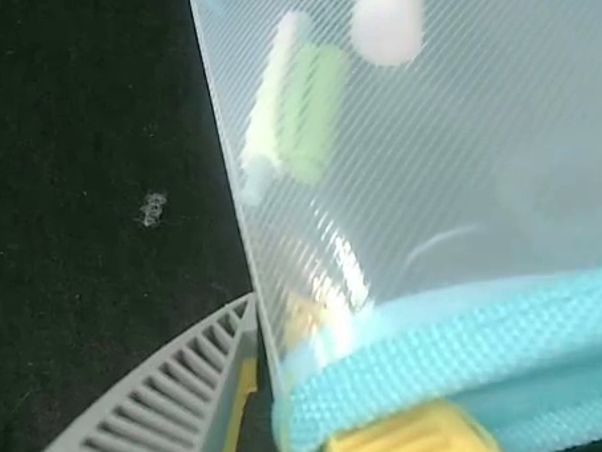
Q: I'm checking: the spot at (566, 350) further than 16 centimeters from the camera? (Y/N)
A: N
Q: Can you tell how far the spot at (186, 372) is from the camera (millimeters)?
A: Approx. 109 millimeters
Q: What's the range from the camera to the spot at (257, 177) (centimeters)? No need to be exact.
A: Approx. 16 centimeters
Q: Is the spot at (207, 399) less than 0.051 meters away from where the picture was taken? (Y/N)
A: N
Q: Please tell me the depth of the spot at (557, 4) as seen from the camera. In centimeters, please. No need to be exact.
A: Approx. 17 centimeters
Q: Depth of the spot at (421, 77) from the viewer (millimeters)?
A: Approx. 167 millimeters
